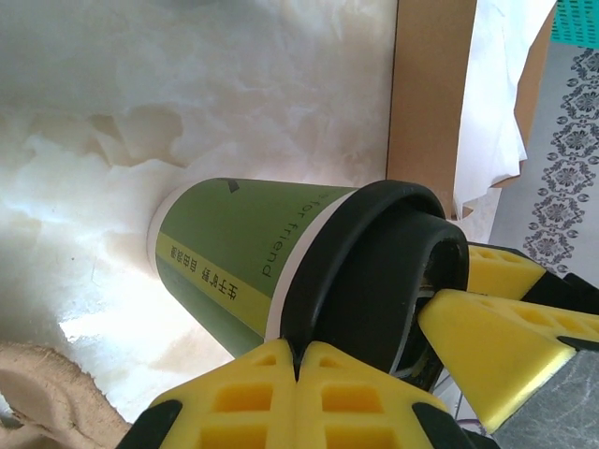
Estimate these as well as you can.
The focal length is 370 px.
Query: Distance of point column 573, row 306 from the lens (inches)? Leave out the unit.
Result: 6.2
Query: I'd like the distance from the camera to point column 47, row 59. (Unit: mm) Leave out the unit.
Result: 127
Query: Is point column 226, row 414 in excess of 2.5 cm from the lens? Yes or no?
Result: Yes
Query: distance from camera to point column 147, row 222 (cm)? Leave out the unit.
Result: 16.9
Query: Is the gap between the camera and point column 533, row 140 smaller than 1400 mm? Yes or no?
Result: Yes
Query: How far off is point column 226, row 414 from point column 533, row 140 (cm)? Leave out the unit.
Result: 73.0
